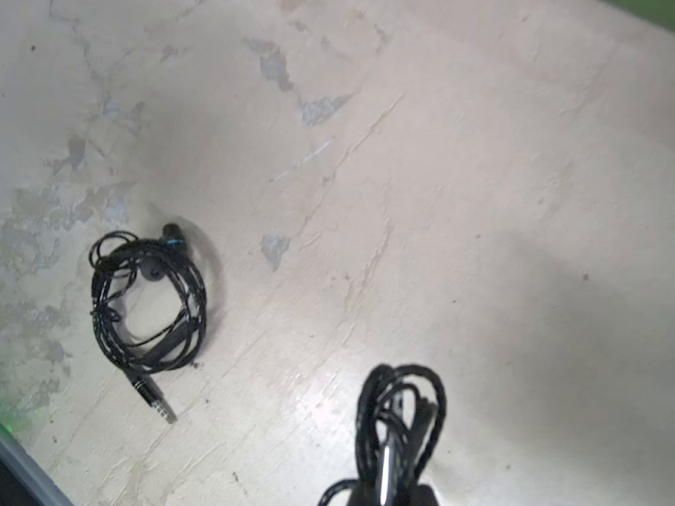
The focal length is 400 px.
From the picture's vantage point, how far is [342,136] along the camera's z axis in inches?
8.22

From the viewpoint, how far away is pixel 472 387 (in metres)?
0.165

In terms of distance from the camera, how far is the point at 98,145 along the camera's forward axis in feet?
0.904

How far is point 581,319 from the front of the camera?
15.2 cm

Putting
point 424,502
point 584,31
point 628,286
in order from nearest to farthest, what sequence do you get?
point 424,502
point 628,286
point 584,31

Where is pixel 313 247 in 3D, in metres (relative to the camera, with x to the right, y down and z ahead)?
(-0.010, -0.002, 0.206)

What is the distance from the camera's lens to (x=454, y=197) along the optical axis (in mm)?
181

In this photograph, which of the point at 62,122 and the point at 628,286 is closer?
the point at 628,286

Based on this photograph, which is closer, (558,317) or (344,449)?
(558,317)

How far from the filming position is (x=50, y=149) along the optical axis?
0.292m

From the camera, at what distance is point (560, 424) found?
149 mm

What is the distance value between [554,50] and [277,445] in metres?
0.215

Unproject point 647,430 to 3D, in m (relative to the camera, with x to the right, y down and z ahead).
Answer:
(0.120, 0.064, 0.137)

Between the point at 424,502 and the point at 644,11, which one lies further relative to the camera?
the point at 644,11

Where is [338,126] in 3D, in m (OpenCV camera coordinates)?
(0.003, -0.059, 0.211)

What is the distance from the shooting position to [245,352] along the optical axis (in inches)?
8.37

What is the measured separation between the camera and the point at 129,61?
275 mm

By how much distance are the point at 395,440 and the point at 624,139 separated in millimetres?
150

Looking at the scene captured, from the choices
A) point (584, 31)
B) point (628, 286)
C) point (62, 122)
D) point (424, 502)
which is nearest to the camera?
point (424, 502)

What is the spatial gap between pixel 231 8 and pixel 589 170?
21.1 cm

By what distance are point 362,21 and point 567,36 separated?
100mm

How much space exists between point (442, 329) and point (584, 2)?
0.149 m

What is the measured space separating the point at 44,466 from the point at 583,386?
0.298 meters
